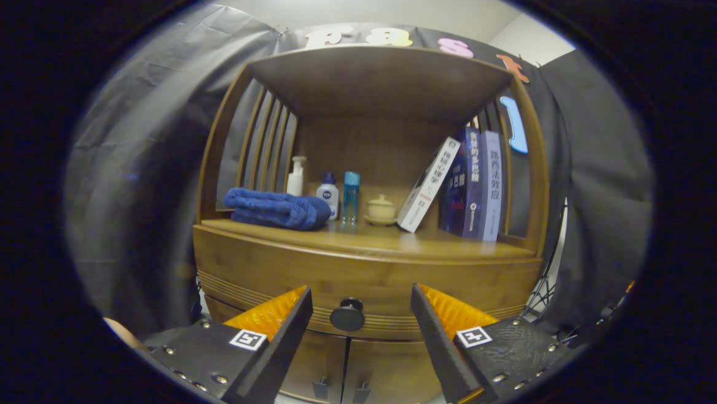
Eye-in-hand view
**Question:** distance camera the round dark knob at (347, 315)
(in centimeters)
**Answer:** around 17.8 centimeters

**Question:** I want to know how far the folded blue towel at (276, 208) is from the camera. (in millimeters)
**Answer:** around 304 millimeters

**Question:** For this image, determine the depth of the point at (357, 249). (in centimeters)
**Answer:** around 23.0 centimeters

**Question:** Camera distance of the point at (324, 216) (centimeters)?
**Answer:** around 37.5 centimeters

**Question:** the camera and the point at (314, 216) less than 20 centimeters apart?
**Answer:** no

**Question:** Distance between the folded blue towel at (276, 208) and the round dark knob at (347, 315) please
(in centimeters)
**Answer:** around 21.4 centimeters

